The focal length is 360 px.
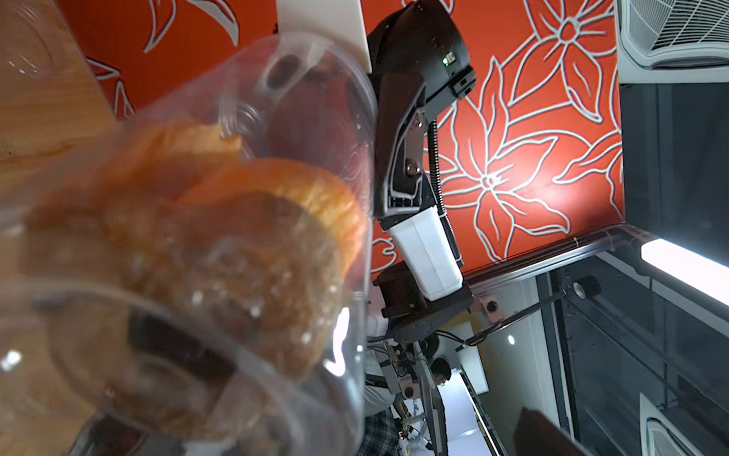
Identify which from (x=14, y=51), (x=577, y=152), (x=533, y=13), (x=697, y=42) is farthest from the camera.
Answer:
(x=697, y=42)

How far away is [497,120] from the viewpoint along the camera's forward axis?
0.76 m

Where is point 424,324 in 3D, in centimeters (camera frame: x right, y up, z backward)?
(8.2, -12.7, -51.1)

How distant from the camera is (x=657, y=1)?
1811 millimetres

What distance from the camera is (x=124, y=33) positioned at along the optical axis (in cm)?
62.1

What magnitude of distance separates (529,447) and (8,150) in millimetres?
532

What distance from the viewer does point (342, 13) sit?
0.18 metres

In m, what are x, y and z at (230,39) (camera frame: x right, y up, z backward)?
(-0.252, 0.330, -0.647)

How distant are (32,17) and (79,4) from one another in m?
0.17

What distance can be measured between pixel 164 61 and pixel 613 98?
89.7cm

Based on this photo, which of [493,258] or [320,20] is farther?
[493,258]

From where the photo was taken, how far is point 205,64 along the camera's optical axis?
0.66 meters

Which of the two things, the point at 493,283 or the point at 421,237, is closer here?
the point at 421,237

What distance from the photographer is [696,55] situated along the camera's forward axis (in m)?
1.76

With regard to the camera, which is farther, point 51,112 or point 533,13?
point 533,13

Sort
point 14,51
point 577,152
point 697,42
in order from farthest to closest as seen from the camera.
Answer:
point 697,42
point 577,152
point 14,51

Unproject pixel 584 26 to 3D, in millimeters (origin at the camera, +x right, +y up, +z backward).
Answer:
(420, 363, -715)

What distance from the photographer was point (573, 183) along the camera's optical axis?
831 millimetres

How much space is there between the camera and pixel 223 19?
0.63 m

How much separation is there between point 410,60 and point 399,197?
120 millimetres

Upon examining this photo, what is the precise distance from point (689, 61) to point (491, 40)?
5.740 ft

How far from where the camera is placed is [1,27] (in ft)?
1.33

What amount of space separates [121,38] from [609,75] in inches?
37.27
